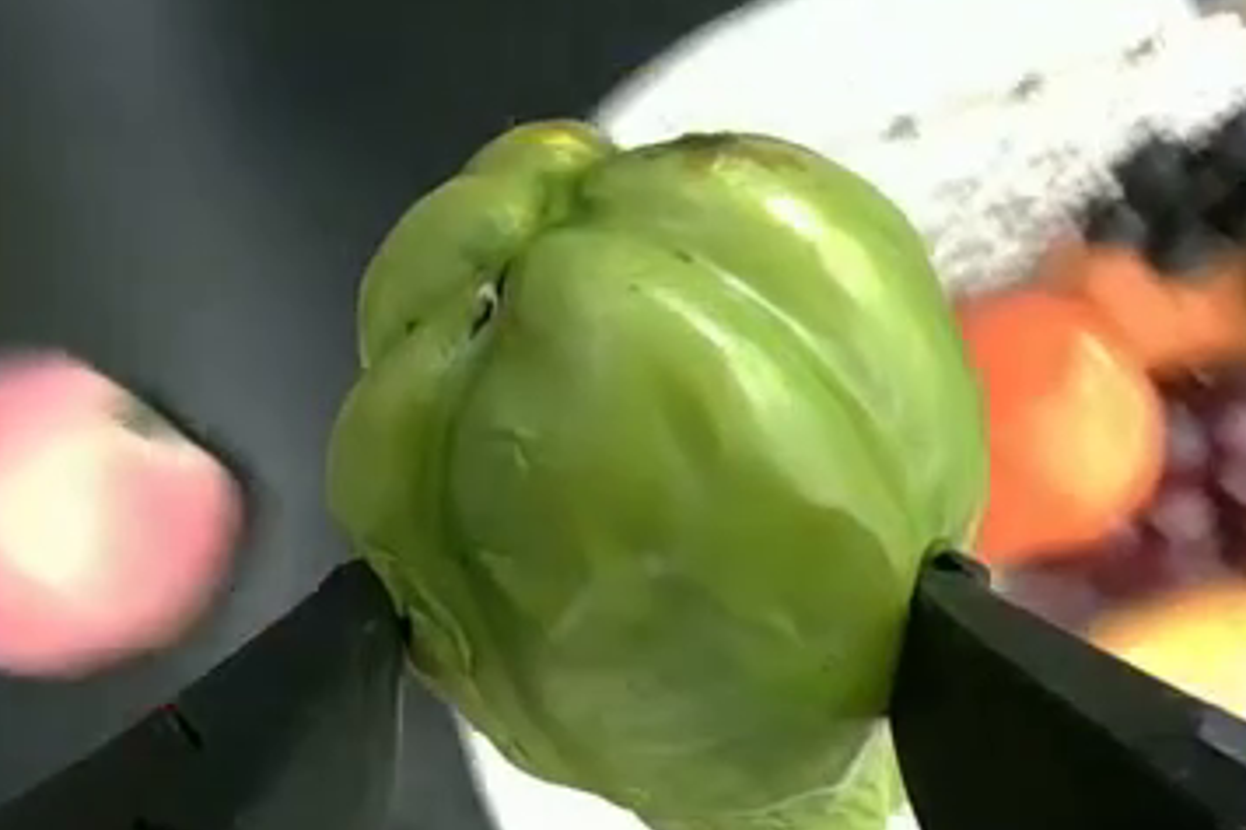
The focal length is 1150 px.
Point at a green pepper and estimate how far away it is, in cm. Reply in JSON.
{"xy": [659, 474], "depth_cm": 8.9}
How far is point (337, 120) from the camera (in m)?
0.344
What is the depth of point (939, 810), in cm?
9.2
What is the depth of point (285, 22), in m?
0.345
